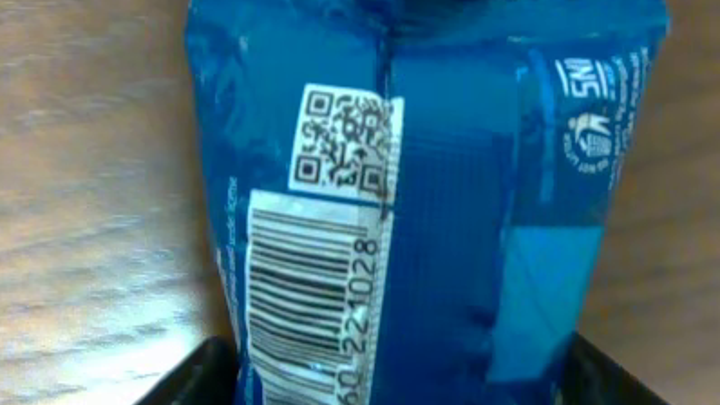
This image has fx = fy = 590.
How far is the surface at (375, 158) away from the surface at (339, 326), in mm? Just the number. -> 20
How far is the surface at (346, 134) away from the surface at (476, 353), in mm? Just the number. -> 31
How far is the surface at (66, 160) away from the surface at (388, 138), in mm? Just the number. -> 56
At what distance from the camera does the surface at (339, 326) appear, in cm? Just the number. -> 7.0
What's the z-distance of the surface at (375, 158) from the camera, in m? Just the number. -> 0.065
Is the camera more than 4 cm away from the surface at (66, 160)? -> Yes.
